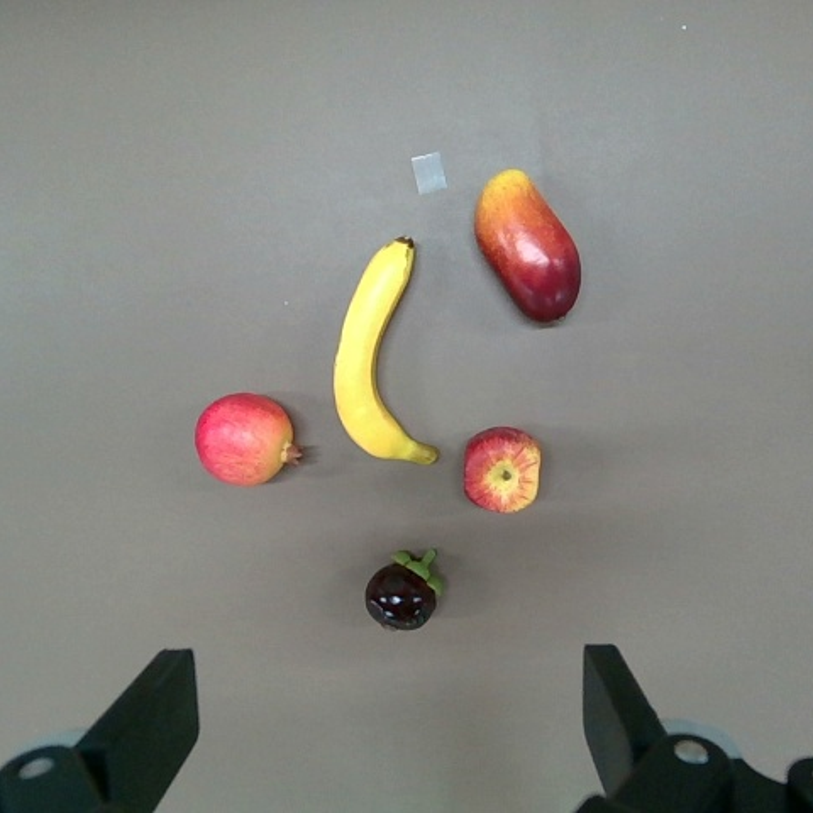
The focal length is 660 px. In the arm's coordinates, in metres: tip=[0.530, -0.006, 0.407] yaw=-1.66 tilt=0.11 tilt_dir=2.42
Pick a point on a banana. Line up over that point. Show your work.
Banana: pixel (365, 414)
Spot straight below the gripper: (454, 402)
Error right in the picture ≈ -0.071 m
Error up in the picture ≈ -0.003 m
Picture right, in the arm's axes = (cos(yaw), sin(yaw)) = (cos(-1.66), sin(-1.66)) = (-0.089, -0.996)
Picture up, in the arm's axes = (-sin(yaw), cos(yaw)) = (0.996, -0.089)
Move = error right · picture right + error up · picture up = -0.071 · (-0.089, -0.996) + (-0.003) · (0.996, -0.089) = (0.003, 0.071) m
New position = tip + move = (0.530, -0.006) + (0.003, 0.071) = (0.533, 0.065) m
Distance to move = √(0.003² + 0.071²) = 0.071 m
Lined up already (within 0.02 m)? 0.071 ≥ 0.02, so no
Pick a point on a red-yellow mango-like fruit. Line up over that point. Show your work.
Red-yellow mango-like fruit: pixel (525, 244)
Spot straight below the gripper: (454, 402)
Error right in the picture ≈ 0.058 m
Error up in the picture ≈ 0.128 m
Picture right, in the arm's axes = (cos(yaw), sin(yaw)) = (cos(-1.66), sin(-1.66)) = (-0.089, -0.996)
Picture up, in the arm's axes = (-sin(yaw), cos(yaw)) = (0.996, -0.089)
Move = error right · picture right + error up · picture up = 0.058 · (-0.089, -0.996) + 0.128 · (0.996, -0.089) = (0.122, -0.069) m
New position = tip + move = (0.530, -0.006) + (0.122, -0.069) = (0.652, -0.075) m
Distance to move = √(0.122² + (-0.069)²) = 0.140 m
Lined up already (within 0.02 m)? 0.140 ≥ 0.02, so no
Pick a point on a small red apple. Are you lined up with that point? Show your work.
Small red apple: pixel (503, 453)
Spot straight below the gripper: (454, 402)
Error right in the picture ≈ 0.041 m
Error up in the picture ≈ -0.030 m
Picture right, in the arm's axes = (cos(yaw), sin(yaw)) = (cos(-1.66), sin(-1.66)) = (-0.089, -0.996)
Picture up, in the arm's axes = (-sin(yaw), cos(yaw)) = (0.996, -0.089)
Move = error right · picture right + error up · picture up = 0.041 · (-0.089, -0.996) + (-0.030) · (0.996, -0.089) = (-0.034, -0.038) m
New position = tip + move = (0.530, -0.006) + (-0.034, -0.038) = (0.496, -0.044) m
Distance to move = √((-0.034)² + (-0.038)²) = 0.051 m
Lined up (within 0.02 m)? 0.051 ≥ 0.02, so no
